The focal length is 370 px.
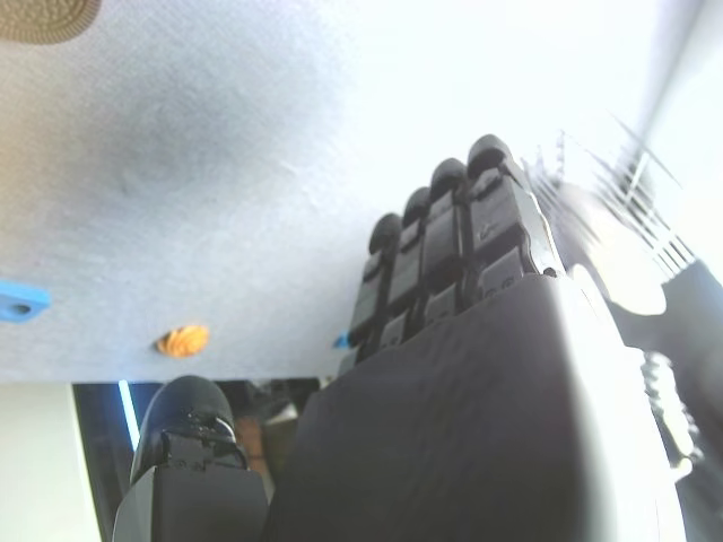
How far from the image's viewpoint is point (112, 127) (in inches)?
6.46

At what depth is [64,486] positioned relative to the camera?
46.1 cm

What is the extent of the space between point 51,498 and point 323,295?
0.424 metres

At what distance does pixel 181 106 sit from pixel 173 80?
1.3cm

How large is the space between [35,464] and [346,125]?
0.574m

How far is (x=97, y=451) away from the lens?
1.649 ft

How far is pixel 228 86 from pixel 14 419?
1.880 feet

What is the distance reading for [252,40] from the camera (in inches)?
6.51

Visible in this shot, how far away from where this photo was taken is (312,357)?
59.4 cm

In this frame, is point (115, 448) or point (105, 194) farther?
point (115, 448)

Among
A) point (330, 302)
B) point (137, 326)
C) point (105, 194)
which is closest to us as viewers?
point (105, 194)

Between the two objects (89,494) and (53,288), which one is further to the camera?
(89,494)

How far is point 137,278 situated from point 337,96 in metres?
0.178

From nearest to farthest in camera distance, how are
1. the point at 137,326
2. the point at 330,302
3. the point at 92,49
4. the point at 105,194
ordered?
the point at 92,49
the point at 105,194
the point at 137,326
the point at 330,302

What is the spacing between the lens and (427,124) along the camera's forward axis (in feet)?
0.887

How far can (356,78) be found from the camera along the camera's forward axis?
20.9 centimetres

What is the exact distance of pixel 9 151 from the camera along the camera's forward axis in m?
0.149

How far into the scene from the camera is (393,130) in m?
0.257

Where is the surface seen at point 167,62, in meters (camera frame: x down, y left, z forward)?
(-0.095, 0.092, 0.155)

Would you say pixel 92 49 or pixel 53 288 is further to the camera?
pixel 53 288

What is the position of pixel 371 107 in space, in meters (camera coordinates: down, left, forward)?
(-0.112, 0.010, 0.231)

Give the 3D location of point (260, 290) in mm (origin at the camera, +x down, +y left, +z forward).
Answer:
(2, 117, 344)

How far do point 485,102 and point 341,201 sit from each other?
13.3cm
